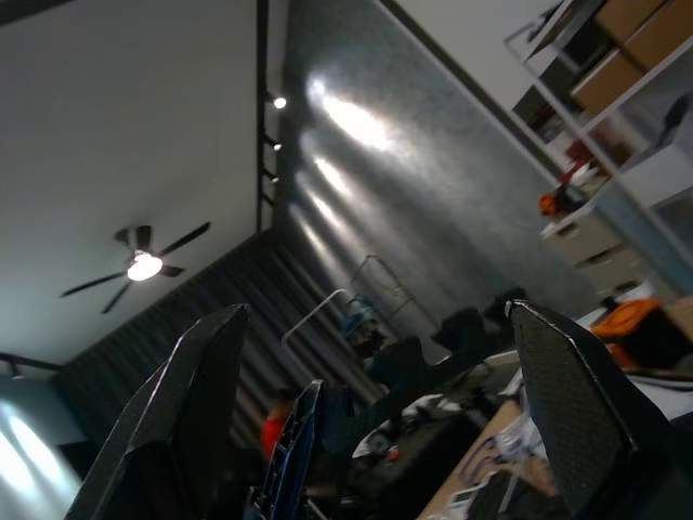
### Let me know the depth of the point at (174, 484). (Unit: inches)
2.6 inches

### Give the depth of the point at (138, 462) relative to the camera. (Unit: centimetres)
6.2 centimetres

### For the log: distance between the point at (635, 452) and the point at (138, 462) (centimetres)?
7.0 centimetres

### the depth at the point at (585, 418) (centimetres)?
7.4 centimetres

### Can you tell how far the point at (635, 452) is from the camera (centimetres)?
6.2 centimetres

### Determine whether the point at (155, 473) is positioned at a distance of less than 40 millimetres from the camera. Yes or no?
no

